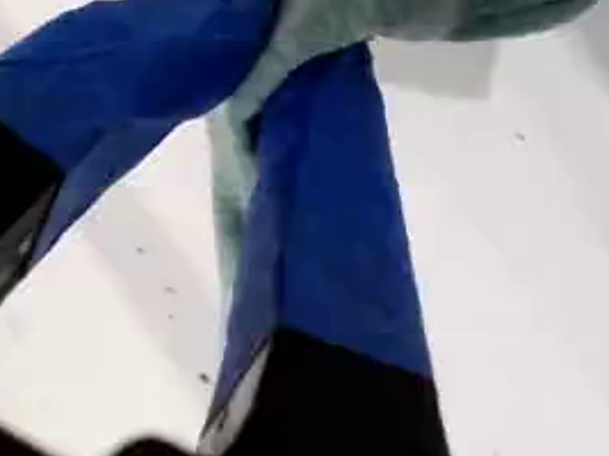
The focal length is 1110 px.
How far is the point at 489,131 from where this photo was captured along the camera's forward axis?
25.3cm

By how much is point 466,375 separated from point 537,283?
0.04 m

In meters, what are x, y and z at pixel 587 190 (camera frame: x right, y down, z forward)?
(0.062, -0.008, 0.248)

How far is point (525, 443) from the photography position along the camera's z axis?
11.27 inches

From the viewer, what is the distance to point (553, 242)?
0.26 meters

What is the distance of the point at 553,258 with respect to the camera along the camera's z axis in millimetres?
259

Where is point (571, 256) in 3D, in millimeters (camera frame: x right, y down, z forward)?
(60, 6, 257)

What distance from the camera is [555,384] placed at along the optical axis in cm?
27.4

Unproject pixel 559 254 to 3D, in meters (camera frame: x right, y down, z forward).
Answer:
(0.058, 0.006, 0.258)

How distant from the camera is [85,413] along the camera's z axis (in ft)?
1.25

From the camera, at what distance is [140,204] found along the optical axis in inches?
12.61

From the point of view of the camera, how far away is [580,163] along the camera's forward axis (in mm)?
245

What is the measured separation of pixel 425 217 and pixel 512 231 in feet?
0.07

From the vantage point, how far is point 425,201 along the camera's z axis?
0.27m

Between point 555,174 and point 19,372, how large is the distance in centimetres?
21.9
